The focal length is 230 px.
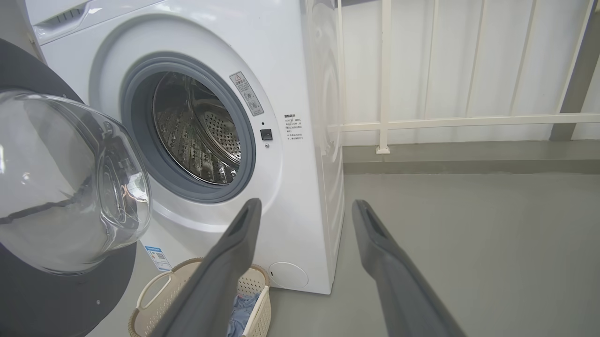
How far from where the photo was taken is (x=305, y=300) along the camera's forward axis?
0.602m

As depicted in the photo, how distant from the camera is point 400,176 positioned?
1114 millimetres

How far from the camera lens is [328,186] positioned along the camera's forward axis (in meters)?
0.531

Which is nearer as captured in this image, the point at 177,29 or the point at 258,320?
the point at 177,29

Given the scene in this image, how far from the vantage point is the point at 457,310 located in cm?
51.9

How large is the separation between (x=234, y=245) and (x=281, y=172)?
0.372 meters

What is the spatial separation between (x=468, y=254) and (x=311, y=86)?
2.172 feet

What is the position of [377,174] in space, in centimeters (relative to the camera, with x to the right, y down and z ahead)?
(40.0, 2.9, 115.6)

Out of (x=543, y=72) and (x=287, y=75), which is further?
(x=543, y=72)

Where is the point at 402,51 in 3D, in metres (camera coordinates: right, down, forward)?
(0.473, -0.530, 1.022)

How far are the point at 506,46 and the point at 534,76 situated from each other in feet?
0.595

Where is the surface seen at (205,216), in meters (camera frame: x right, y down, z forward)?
(-0.231, 0.120, 0.585)

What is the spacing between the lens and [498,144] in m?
1.102

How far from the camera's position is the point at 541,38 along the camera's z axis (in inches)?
33.52

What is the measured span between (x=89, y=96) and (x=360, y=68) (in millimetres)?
1003

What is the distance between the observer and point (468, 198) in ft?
2.900

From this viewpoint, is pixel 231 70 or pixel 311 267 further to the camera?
pixel 311 267

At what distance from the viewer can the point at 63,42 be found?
17.51 inches

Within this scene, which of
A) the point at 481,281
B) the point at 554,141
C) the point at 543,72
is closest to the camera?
the point at 481,281

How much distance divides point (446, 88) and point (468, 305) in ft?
2.972

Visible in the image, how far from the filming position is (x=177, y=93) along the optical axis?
25.65 inches

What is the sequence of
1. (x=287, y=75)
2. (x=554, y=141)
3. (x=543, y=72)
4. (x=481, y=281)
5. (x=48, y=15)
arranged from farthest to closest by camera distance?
(x=554, y=141), (x=543, y=72), (x=481, y=281), (x=48, y=15), (x=287, y=75)

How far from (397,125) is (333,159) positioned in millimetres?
677
